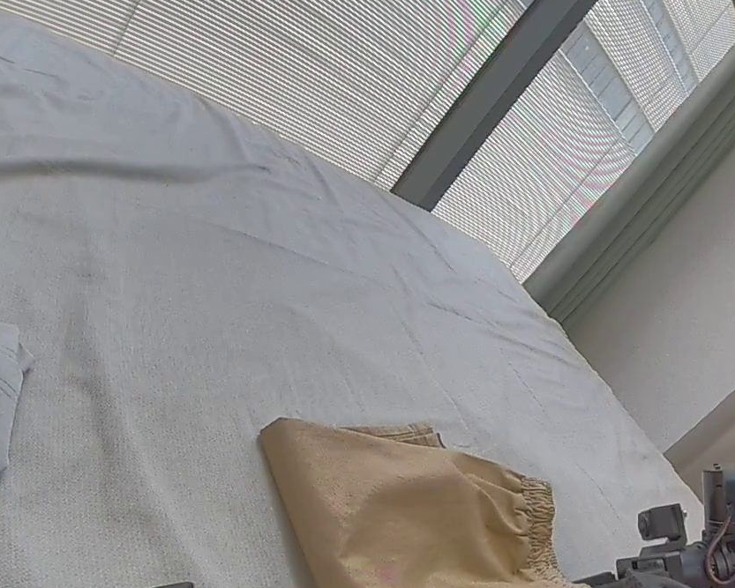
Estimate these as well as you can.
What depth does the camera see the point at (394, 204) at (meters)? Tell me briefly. Roughly 1.31 m.
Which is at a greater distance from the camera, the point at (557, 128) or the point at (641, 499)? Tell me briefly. the point at (557, 128)
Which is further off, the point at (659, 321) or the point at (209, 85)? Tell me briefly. My answer is the point at (659, 321).
